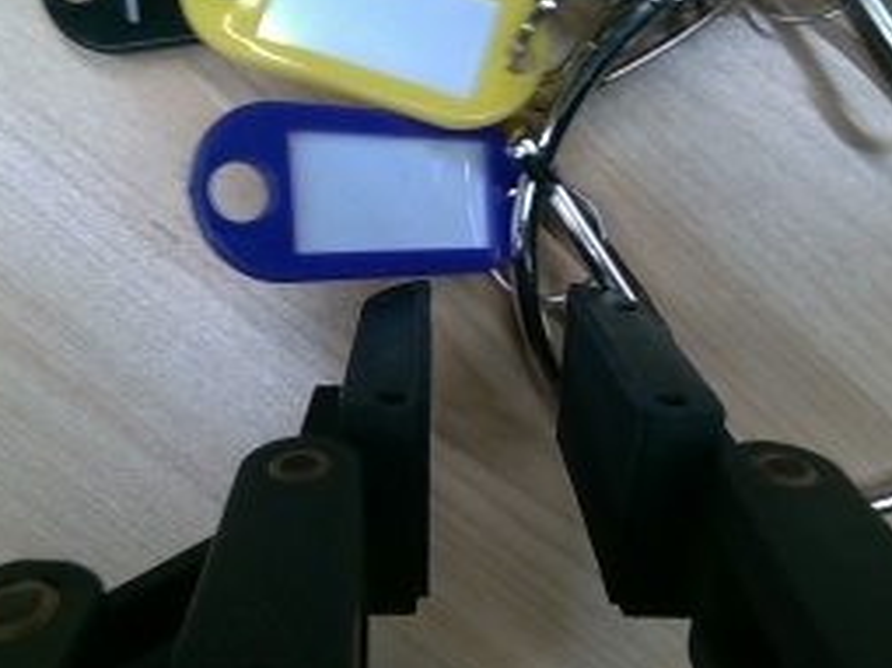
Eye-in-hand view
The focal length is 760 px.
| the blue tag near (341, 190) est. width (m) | 0.024 |
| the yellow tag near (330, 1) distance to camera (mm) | 101 |
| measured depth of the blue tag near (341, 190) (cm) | 10.8 |
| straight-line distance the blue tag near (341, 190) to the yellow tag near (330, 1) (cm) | 2.5 |
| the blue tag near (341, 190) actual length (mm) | 45 |
